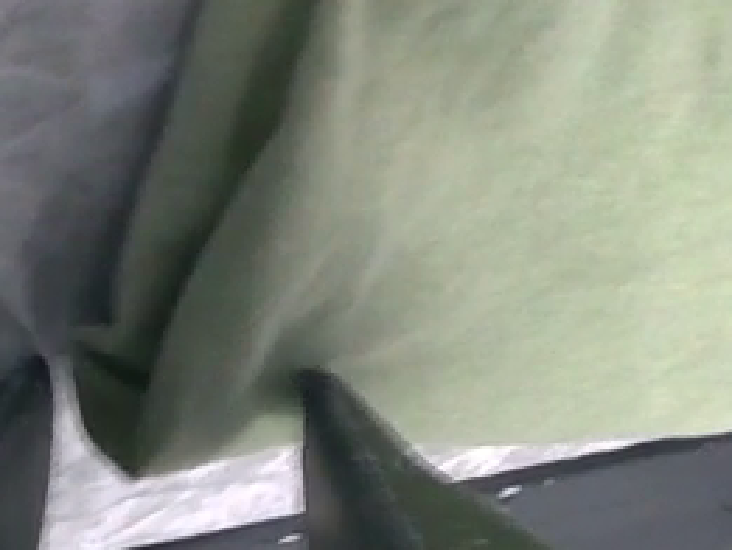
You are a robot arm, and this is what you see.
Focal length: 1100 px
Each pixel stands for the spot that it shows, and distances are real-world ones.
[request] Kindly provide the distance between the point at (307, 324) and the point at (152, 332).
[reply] 2.0 cm
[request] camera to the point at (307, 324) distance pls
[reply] 14.3 cm
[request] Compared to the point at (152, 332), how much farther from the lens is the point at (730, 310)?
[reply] 7.6 cm
